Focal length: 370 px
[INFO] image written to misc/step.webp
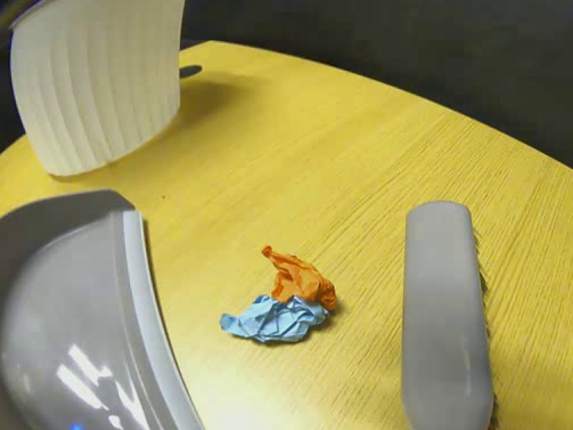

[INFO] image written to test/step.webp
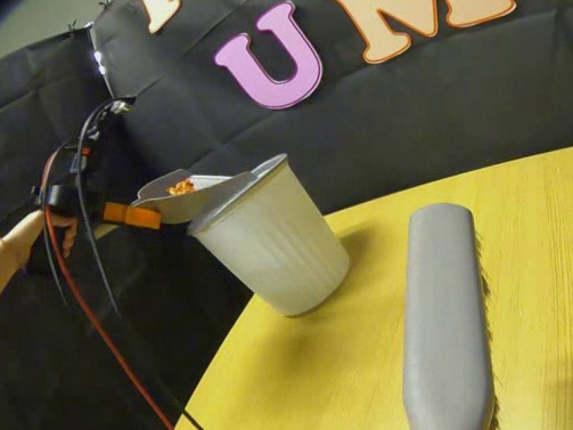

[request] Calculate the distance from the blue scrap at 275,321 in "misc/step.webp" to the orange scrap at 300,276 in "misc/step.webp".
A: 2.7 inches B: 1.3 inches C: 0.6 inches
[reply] B: 1.3 inches
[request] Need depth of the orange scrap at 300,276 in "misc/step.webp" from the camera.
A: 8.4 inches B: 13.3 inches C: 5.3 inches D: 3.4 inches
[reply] A: 8.4 inches
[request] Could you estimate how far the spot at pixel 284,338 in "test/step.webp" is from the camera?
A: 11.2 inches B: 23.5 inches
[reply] B: 23.5 inches
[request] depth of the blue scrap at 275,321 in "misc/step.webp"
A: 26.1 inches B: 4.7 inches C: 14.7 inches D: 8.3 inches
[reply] D: 8.3 inches
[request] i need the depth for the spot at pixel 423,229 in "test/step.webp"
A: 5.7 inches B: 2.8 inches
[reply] A: 5.7 inches
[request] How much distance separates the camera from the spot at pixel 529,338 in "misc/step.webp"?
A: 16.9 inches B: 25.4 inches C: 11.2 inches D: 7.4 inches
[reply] D: 7.4 inches
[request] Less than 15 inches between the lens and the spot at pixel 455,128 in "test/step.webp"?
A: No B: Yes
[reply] A: No
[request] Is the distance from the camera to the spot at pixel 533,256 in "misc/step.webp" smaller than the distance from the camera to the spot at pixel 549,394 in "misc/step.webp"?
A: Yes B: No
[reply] B: No
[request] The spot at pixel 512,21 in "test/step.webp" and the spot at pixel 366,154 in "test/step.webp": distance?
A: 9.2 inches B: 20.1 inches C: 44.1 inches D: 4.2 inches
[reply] B: 20.1 inches
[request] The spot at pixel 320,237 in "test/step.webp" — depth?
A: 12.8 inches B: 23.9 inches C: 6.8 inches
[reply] B: 23.9 inches
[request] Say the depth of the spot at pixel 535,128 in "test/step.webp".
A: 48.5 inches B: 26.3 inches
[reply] B: 26.3 inches
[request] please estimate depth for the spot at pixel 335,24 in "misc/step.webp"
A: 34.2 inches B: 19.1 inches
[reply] B: 19.1 inches
